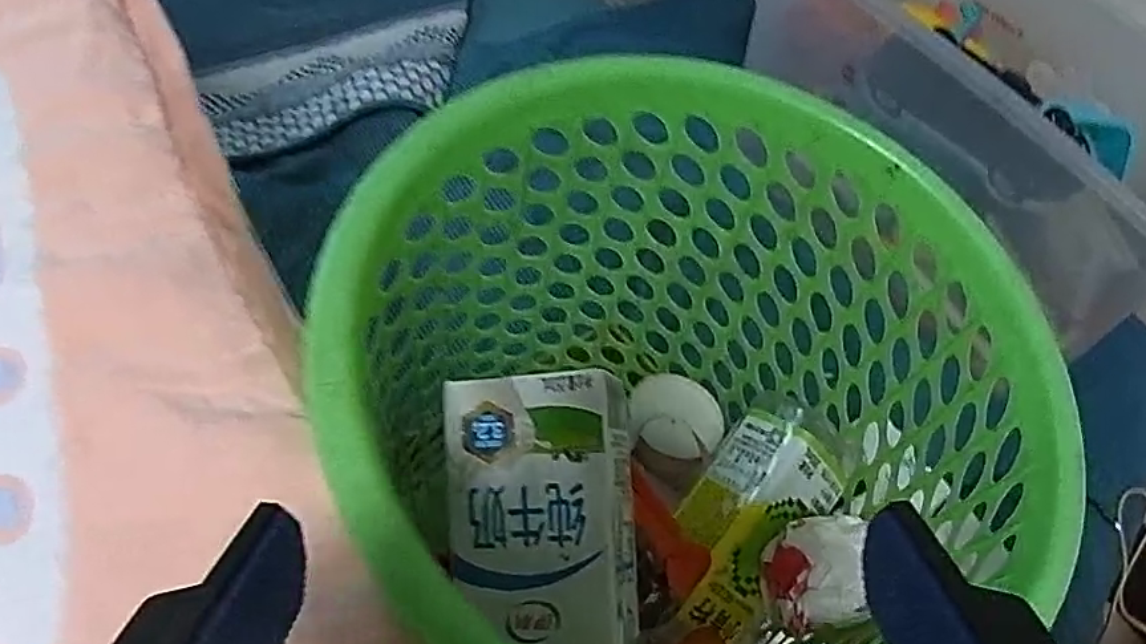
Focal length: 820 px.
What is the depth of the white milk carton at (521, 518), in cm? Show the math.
True size ~ 7.0 cm
Edges: (446, 522), (630, 513)
Size in pixels = sqrt((630 - 446)**2 + (522 - 513)**2) = 184 px
Depth = focal length * true size / size in pixels = 820 * 7.0 / 184 = 31.2 cm
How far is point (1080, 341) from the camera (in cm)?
55.7
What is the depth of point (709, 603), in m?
0.33
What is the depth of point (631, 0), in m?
0.90
